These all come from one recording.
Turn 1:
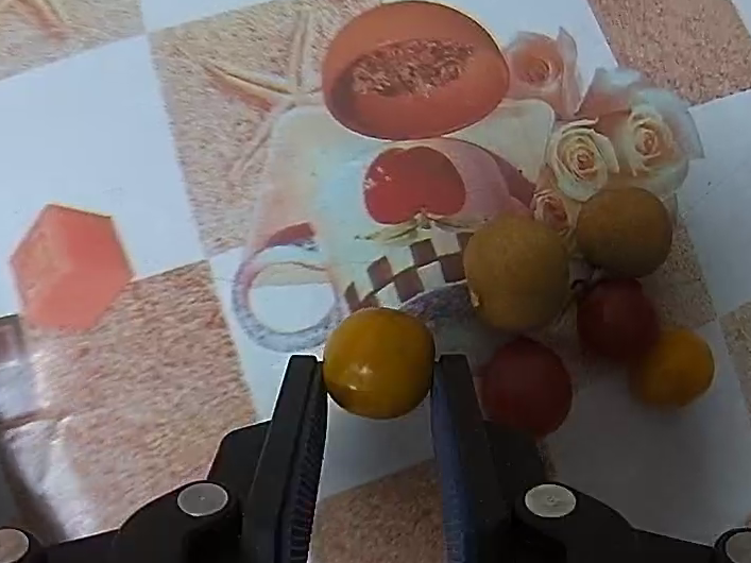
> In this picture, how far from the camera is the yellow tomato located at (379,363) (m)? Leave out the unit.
0.112
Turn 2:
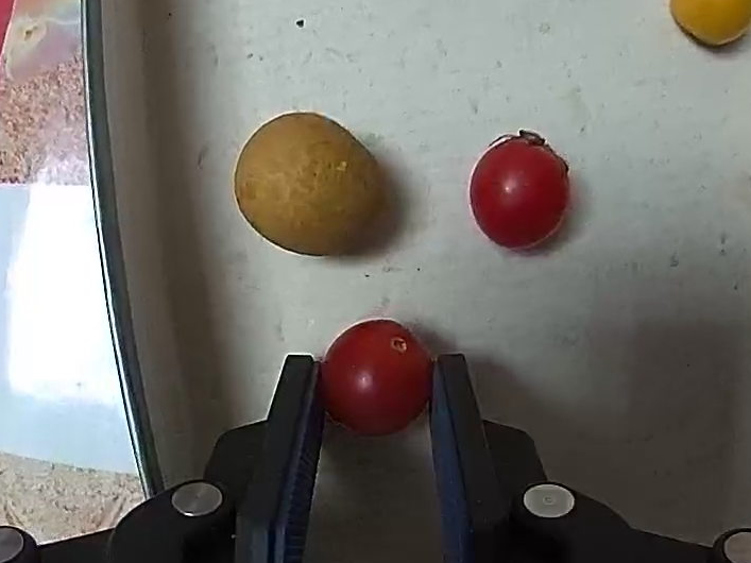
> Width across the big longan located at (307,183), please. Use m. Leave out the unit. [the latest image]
0.028
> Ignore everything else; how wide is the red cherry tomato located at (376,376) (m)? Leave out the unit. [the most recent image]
0.020
